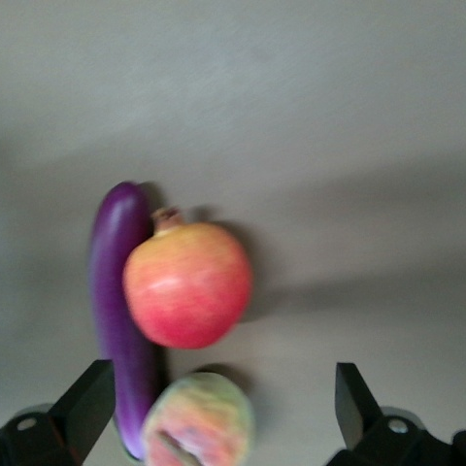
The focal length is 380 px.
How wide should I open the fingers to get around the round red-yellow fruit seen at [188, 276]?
Around 73 mm
